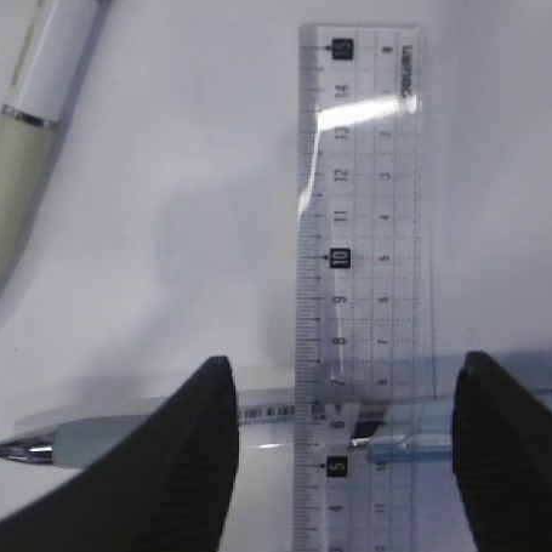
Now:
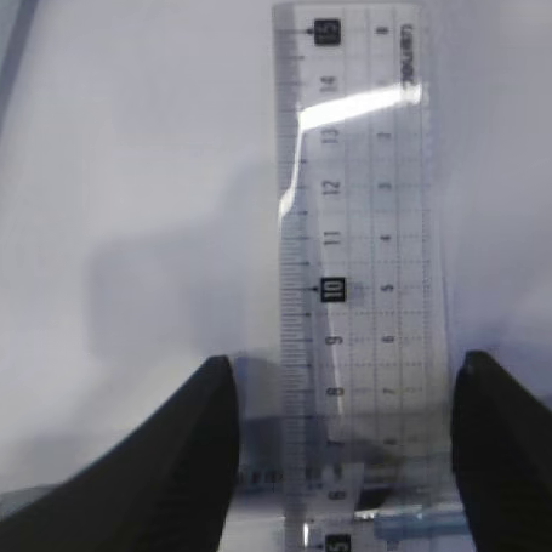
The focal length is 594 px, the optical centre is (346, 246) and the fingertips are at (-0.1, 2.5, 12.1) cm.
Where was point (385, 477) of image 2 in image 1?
[376, 412]
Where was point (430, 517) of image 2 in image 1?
[412, 445]
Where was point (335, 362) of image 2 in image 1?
[339, 317]
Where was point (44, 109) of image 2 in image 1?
[107, 104]
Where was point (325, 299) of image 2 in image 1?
[333, 265]
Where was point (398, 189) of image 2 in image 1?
[395, 179]
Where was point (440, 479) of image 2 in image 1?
[422, 415]
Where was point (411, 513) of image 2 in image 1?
[397, 442]
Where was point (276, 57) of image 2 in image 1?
[300, 68]
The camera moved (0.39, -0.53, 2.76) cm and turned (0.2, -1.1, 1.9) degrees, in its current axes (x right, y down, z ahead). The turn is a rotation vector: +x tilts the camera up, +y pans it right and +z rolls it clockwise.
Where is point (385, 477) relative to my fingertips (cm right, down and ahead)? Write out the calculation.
In image 1: (376, 412)
Lens distortion: small
Without the rotation = (376, 412) rotated by (-0.2, 1.1, -1.9) degrees = (393, 413)
Shift in y = 413 - 477 = -64 px
Pixels from centre = 413 - 246 = 167 px
Depth = (focal length * move down - pixels from centre * move ahead) / shift = (594 * (-0.53) - 167 * 2.76) / (-64) = (-314.82 - 460.92) / (-64) = -775.74 / (-64) = 12.1 cm
Right of the camera = (x - centre x) * depth / focal length = (385 - 346) * 12.1 / 594 = 0.8 cm
Down from the camera = (y - centre y) * depth / focal length = (477 - 246) * 12.1 / 594 = 4.7 cm
From the fingertips = (right, down, depth) - fingertips = (0.8, 4.7, 12.1) - (-0.1, 2.5, 12.1) = (0.9, 2.2, 0.0) cm
Between the fingers? no
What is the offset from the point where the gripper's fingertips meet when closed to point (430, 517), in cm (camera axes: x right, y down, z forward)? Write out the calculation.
In image 1: (412, 445)
Lens distortion: small
Without the rotation = (412, 445) rotated by (-0.2, 1.1, -1.9) degrees = (430, 445)
Shift in y = 445 - 517 = -72 px
Pixels from centre = 445 - 246 = 199 px
Depth = (focal length * move down - pixels from centre * move ahead) / shift = (594 * (-0.53) - 199 * 2.76) / (-72) = (-314.82 - 549.24) / (-72) = -864.06 / (-72) = 12.0 cm
Right of the camera = (x - centre x) * depth / focal length = (430 - 346) * 12.0 / 594 = 1.7 cm
Down from the camera = (y - centre y) * depth / focal length = (517 - 246) * 12.0 / 594 = 5.5 cm
From the fingertips = (right, down, depth) - fingertips = (1.7, 5.5, 12.0) - (-0.1, 2.5, 12.1) = (1.8, 3.0, -0.1) cm
Between the fingers? no
